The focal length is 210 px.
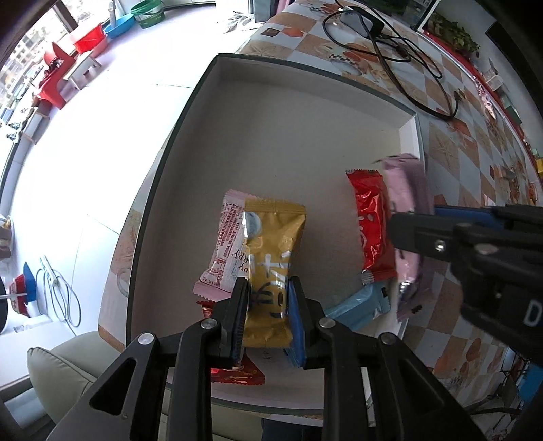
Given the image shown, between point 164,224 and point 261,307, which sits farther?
point 164,224

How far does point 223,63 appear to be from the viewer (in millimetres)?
153

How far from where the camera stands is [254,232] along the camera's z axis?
0.357 feet

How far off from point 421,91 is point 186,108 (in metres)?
0.33

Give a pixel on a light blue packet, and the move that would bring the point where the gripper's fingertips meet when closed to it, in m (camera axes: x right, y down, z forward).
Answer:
(360, 305), offset (0.075, 0.025, 0.019)

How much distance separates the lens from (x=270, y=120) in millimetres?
175

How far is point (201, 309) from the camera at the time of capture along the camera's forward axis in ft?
0.52

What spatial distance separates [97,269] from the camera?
60.3 centimetres

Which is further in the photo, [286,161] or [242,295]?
[286,161]

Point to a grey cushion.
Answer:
(61, 366)

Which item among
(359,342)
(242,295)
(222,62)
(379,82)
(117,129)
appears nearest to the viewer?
(359,342)

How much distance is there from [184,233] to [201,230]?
0.01 meters

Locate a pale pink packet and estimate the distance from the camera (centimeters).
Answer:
(226,237), 14.6 centimeters

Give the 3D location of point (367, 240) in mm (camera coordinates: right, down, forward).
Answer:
(82, 7, 158)

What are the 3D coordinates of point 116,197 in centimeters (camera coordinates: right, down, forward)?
(-56.3, -12.5, 63.2)

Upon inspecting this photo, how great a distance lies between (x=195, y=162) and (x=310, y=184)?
0.330 feet

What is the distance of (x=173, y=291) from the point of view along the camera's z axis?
15.7 cm

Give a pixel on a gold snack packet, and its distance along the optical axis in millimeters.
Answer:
(272, 244), 106 millimeters

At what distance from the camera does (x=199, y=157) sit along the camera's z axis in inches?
6.62

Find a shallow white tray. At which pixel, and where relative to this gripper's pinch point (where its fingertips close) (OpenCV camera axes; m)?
(288, 129), offset (0.020, -0.128, 0.045)

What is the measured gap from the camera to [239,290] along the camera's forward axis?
0.10 m

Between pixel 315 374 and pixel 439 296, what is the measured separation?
0.17 meters
